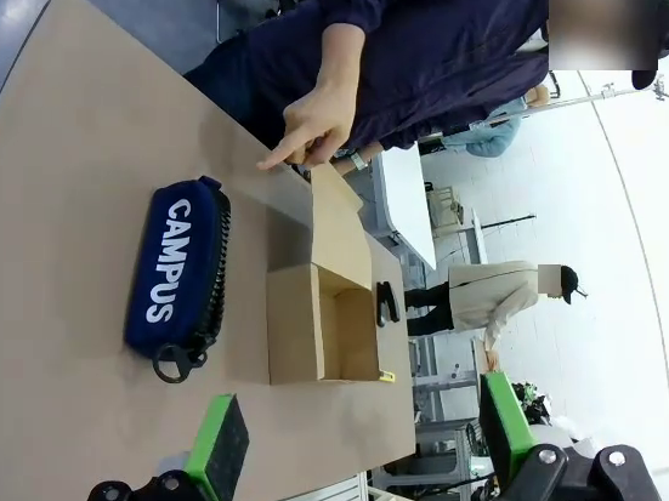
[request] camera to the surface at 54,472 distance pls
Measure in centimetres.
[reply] 30.8 centimetres.
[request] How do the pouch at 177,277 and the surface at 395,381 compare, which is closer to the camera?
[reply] The pouch at 177,277.
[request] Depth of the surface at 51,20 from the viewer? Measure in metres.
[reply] 0.387 metres.
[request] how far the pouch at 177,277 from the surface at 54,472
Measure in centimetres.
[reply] 23.8 centimetres.
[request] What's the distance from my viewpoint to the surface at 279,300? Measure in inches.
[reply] 26.8 inches.
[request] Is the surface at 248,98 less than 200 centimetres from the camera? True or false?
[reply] True.
